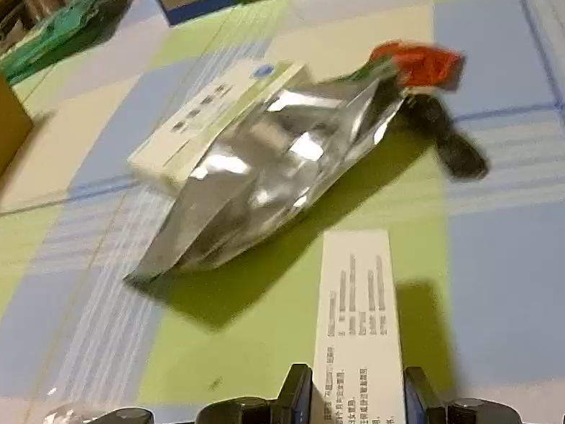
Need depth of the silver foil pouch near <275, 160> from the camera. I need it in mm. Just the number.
272
